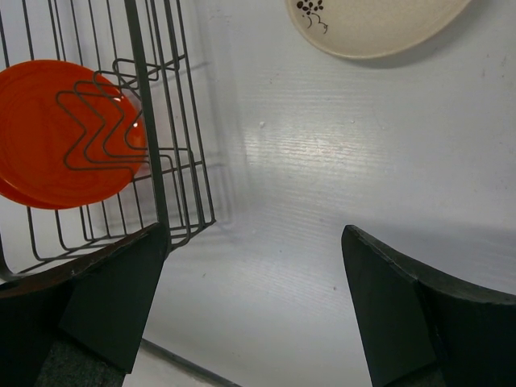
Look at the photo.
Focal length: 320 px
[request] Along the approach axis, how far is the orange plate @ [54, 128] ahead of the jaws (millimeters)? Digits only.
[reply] 179
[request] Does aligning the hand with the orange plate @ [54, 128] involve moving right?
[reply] no
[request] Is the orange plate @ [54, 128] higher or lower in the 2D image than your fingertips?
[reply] higher
